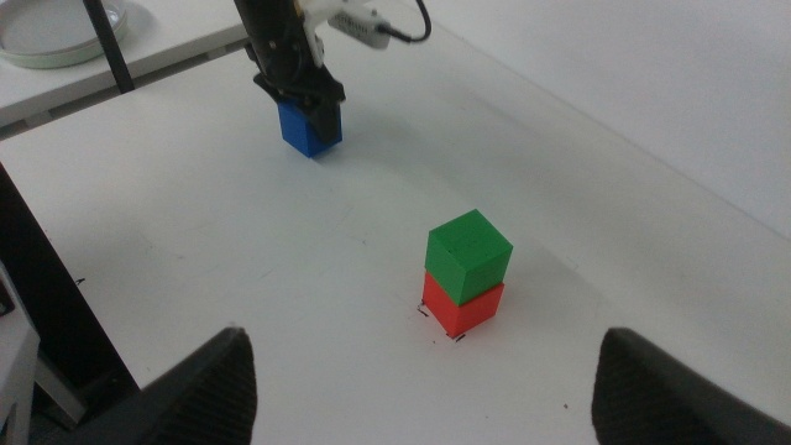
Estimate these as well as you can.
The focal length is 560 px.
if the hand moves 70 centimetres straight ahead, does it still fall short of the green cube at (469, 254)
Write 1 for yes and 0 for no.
0
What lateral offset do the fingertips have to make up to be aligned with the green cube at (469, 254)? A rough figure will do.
Roughly 5 centimetres right.
